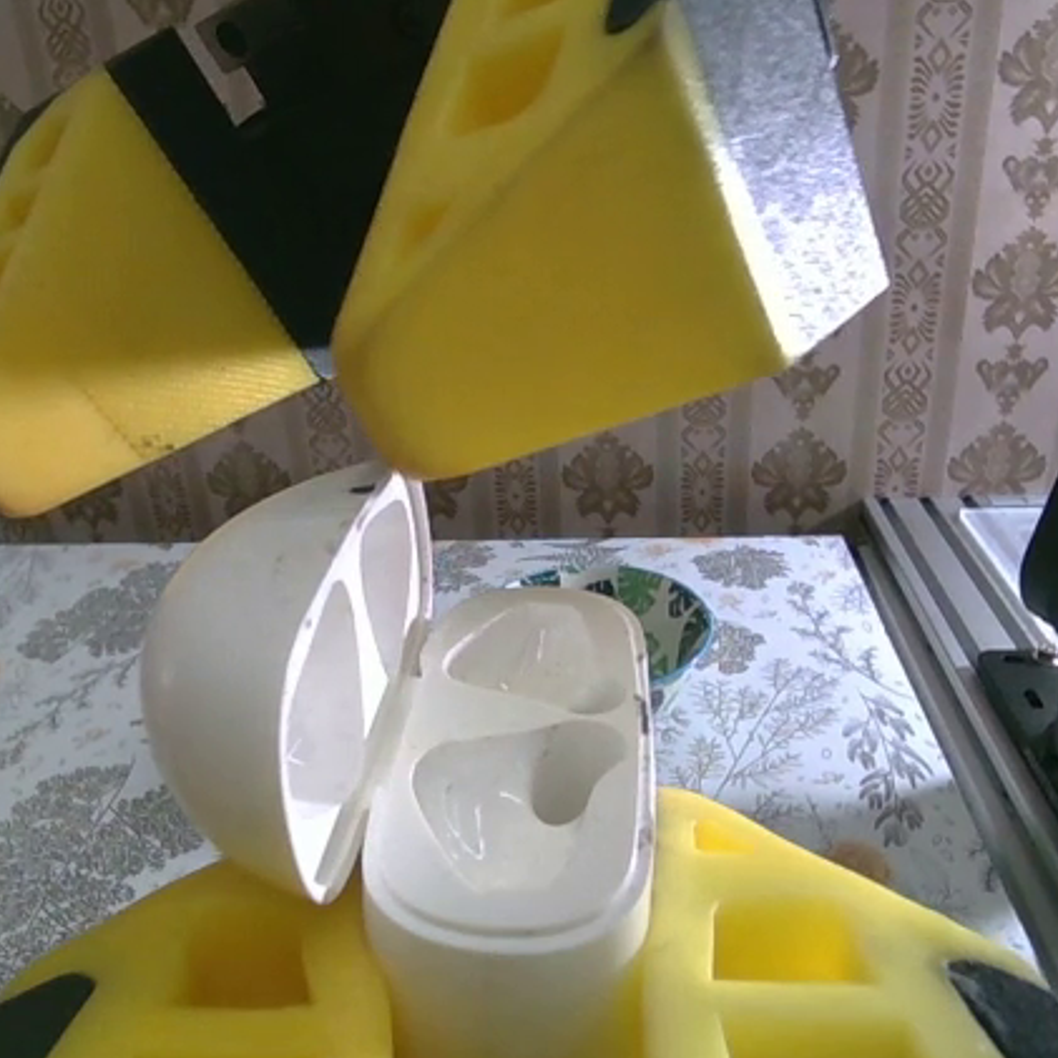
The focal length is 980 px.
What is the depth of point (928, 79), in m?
0.610
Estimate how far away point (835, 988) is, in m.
0.060
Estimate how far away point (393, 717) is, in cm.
7.7
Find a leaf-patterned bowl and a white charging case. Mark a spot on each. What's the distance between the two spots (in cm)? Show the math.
Leaf-patterned bowl: pixel (679, 624), depth: about 51.5 cm
White charging case: pixel (468, 747), depth: about 7.6 cm
Gap across the image: about 10.7 cm
Depth gap = 51.5 - 7.6 = 43.9 cm
Distance = sqrt(gap across the image^2 + depth gap^2) = sqrt(10.7^2 + 43.9^2) = 45.2 cm
